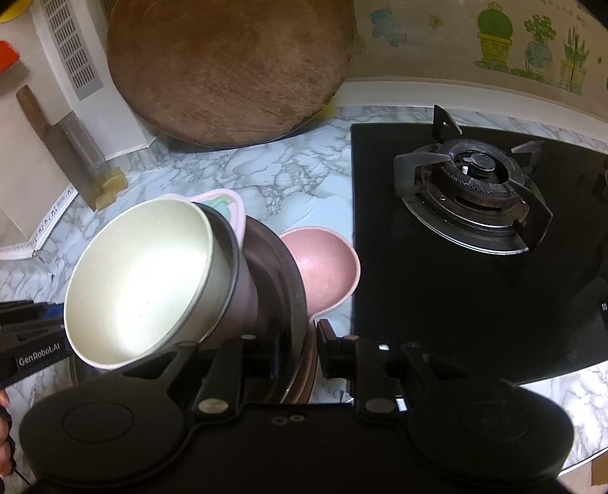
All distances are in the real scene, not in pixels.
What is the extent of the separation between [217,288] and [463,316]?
0.197m

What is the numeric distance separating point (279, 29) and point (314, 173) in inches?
8.36

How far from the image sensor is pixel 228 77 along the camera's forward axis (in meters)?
0.344

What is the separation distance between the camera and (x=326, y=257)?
0.690 ft

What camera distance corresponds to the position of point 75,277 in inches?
5.75

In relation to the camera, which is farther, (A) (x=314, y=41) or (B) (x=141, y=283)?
(A) (x=314, y=41)

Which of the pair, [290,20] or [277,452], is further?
[290,20]

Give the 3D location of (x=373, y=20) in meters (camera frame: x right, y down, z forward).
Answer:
(0.127, -0.406, 0.343)

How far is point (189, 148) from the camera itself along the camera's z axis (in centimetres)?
50.3

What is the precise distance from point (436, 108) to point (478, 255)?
0.717 ft

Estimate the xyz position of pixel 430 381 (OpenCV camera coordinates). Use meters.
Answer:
(0.035, 0.032, 0.064)

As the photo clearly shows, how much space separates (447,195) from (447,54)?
0.331 meters

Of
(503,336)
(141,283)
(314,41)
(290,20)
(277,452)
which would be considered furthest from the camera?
(314,41)

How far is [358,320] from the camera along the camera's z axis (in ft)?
0.733

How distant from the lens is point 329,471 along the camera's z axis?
0.040m

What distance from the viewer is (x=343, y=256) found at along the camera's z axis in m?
0.203

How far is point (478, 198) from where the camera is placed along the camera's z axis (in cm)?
24.2
